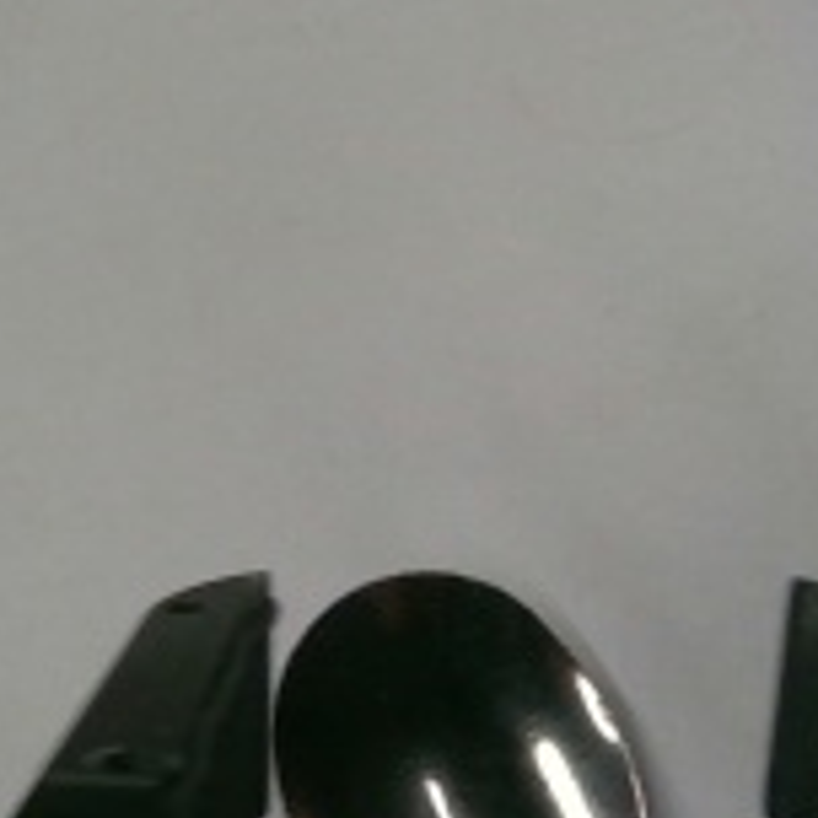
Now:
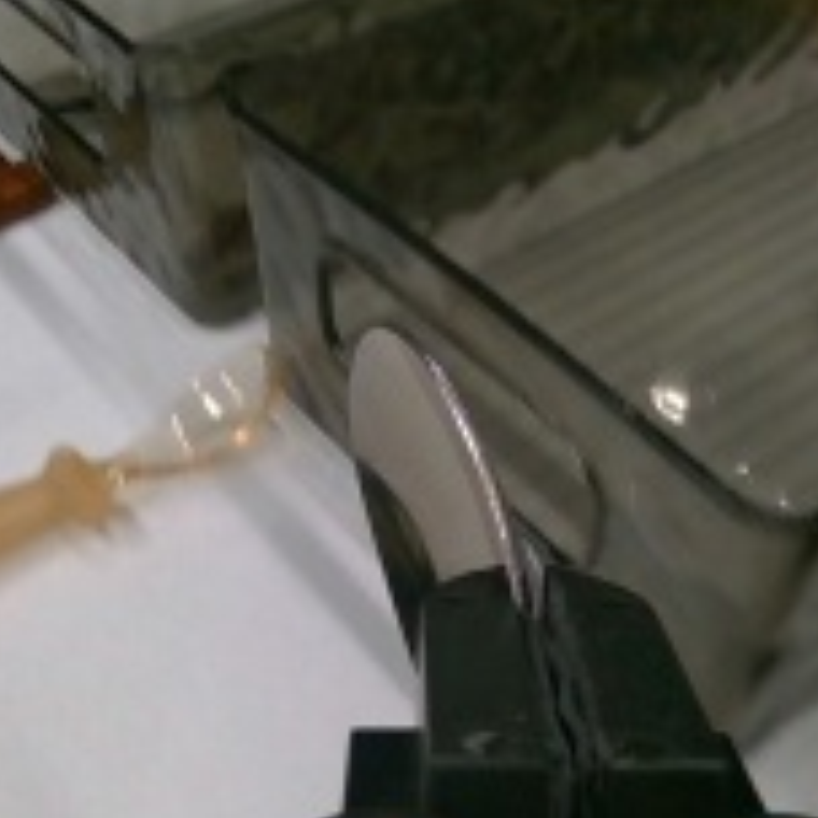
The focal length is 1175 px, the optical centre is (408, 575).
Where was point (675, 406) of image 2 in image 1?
out of view
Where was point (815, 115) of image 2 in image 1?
out of view
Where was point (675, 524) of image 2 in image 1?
out of view
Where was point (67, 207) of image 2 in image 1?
out of view
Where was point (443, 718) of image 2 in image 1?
on the gripper
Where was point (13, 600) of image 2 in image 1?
out of view
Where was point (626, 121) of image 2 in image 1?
out of view
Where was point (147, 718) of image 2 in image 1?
out of view
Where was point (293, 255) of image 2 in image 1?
out of view
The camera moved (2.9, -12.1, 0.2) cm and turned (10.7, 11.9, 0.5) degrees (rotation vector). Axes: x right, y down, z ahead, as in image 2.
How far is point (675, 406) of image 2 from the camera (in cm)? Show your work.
Same point in image 1: out of view, so can't triangulate
Estimated depth: about 28.5 cm
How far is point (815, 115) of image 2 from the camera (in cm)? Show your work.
Same point in image 1: out of view, so can't triangulate
Estimated depth: about 36.4 cm
